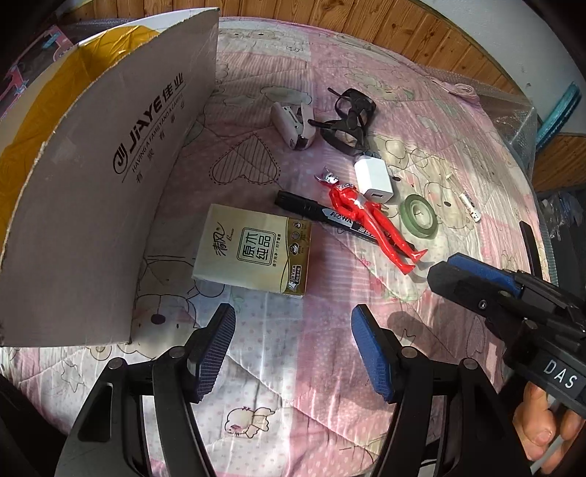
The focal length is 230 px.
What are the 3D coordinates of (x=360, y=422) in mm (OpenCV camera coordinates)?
(56, 142, 138)

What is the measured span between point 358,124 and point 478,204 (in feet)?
0.799

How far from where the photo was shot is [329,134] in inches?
7.92

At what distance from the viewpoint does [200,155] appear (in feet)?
0.623

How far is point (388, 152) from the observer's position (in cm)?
24.5

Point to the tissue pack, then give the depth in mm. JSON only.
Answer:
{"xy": [253, 253], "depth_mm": 144}

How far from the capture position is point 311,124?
205mm

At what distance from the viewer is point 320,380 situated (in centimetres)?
14.6

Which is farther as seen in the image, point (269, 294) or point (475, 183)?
point (475, 183)

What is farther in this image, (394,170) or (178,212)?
(394,170)

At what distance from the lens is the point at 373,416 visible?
141 mm

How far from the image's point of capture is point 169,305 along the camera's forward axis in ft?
0.471

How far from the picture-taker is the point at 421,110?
12.69 inches

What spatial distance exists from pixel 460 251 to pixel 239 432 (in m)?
0.292

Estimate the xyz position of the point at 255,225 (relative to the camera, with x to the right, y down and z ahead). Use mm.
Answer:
(-25, -16, 151)

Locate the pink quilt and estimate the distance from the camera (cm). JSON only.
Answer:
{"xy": [293, 371], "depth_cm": 14.6}

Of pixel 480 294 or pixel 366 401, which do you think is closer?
pixel 480 294

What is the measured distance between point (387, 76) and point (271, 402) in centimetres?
57.6

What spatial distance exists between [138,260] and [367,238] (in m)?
0.192
